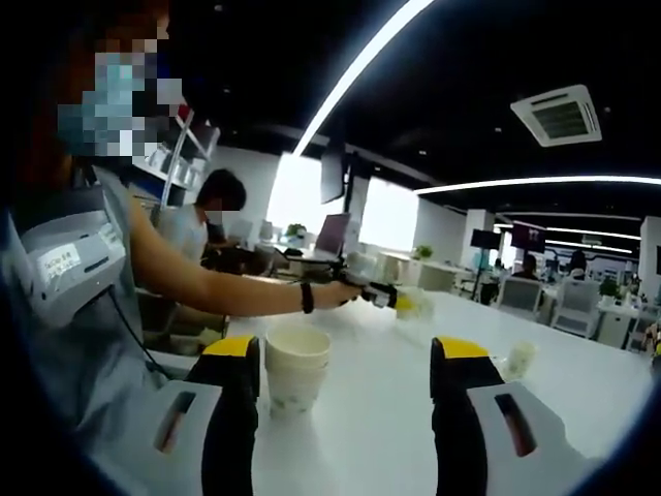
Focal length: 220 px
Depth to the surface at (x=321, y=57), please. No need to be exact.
6 feet

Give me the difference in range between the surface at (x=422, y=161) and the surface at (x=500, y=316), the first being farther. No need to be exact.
12 feet

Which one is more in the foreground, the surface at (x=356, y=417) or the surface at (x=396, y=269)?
The surface at (x=356, y=417)

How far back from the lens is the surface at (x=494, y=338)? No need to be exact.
2 feet

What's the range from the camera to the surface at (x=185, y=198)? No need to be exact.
10 feet

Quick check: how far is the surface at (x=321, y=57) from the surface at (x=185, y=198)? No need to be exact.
10 feet

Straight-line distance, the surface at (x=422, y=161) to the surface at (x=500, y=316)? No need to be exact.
14 feet

